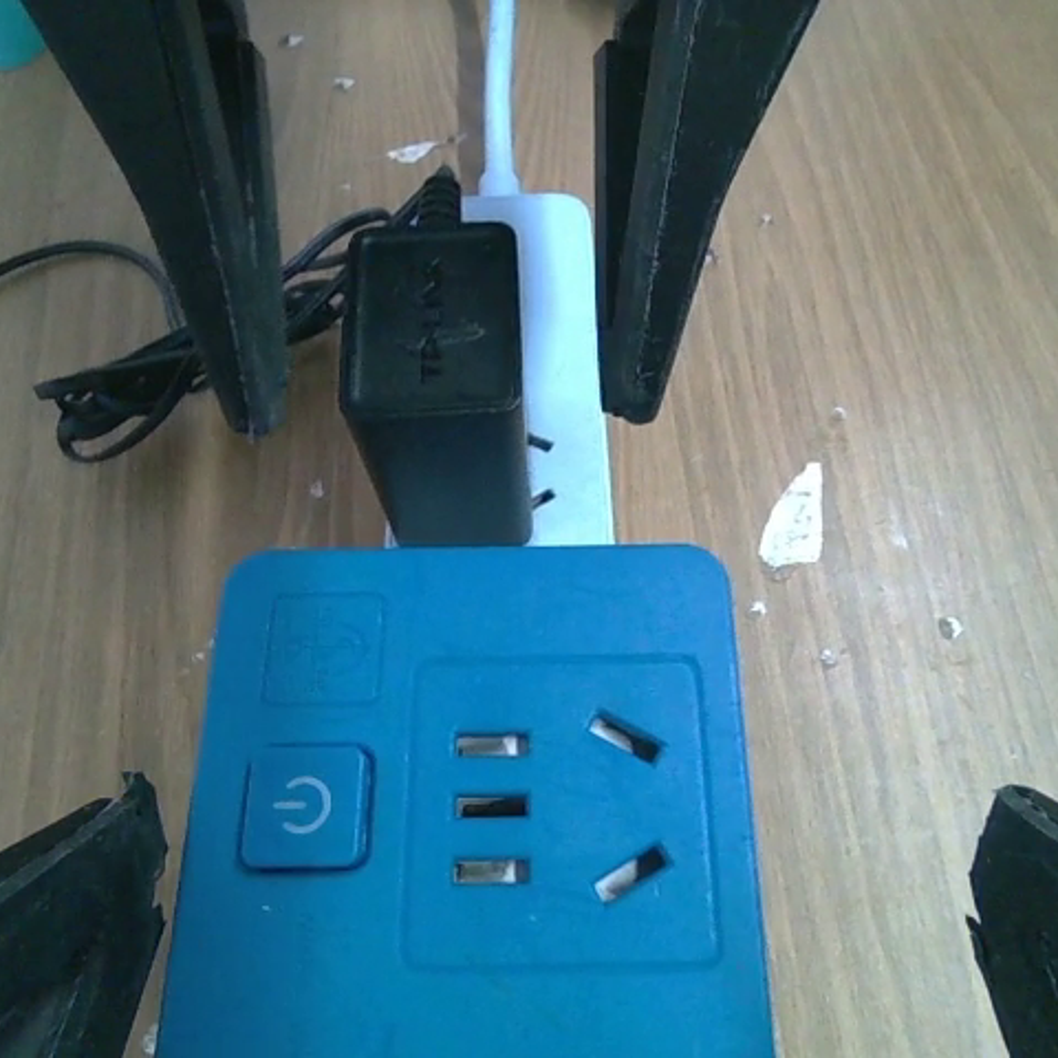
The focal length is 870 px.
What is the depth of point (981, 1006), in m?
0.156
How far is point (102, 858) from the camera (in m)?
0.084
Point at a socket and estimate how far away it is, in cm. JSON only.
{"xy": [474, 832], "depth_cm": 8.7}
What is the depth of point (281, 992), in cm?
8.1
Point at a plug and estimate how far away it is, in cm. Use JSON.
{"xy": [430, 347], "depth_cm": 12.3}
